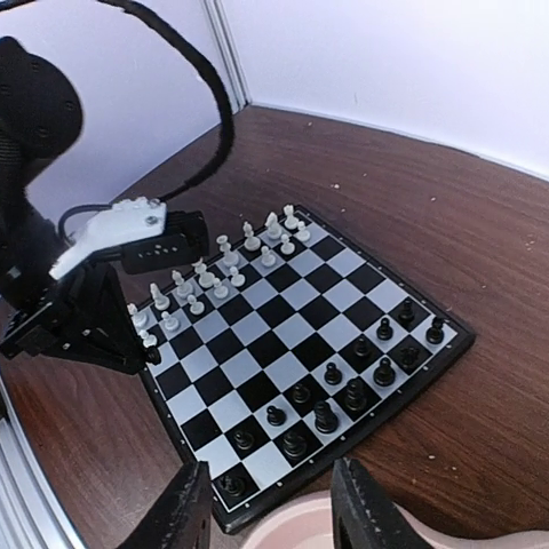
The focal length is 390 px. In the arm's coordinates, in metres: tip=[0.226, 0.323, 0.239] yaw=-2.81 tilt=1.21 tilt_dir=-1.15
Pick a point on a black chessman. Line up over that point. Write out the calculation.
Black chessman: pixel (326, 420)
Going straight down, the gripper lands at: (342, 541)
Error right in the image ~ -0.003 m
Error up in the image ~ 0.097 m
Image right, in the arm's axes = (cos(yaw), sin(yaw)) = (cos(-2.81), sin(-2.81)) = (-0.946, -0.326)
Image up, in the arm's axes = (-sin(yaw), cos(yaw)) = (0.326, -0.946)
Move = error right * image right + error up * image up = -0.003 * (-0.946, -0.326) + 0.097 * (0.326, -0.946) = (0.034, -0.091) m
Target = tip + move = (0.226, 0.323) + (0.034, -0.091) = (0.260, 0.232) m
Length of the move = sqrt(0.034**2 + (-0.091)**2) = 0.097 m
Already lined up (within 0.02 m)? 0.097 >= 0.02, so no
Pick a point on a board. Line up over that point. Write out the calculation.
Board: pixel (235, 360)
Going straight down, the gripper lands at: (342, 541)
Error right in the image ~ -0.085 m
Error up in the image ~ 0.173 m
Image right, in the arm's axes = (cos(yaw), sin(yaw)) = (cos(-2.81), sin(-2.81)) = (-0.946, -0.326)
Image up, in the arm's axes = (-sin(yaw), cos(yaw)) = (0.326, -0.946)
Move = error right * image right + error up * image up = -0.085 * (-0.946, -0.326) + 0.173 * (0.326, -0.946) = (0.137, -0.136) m
Target = tip + move = (0.226, 0.323) + (0.137, -0.136) = (0.363, 0.187) m
Length of the move = sqrt(0.137**2 + (-0.136)**2) = 0.193 m
Already lined up (within 0.02 m)? 0.193 >= 0.02, so no
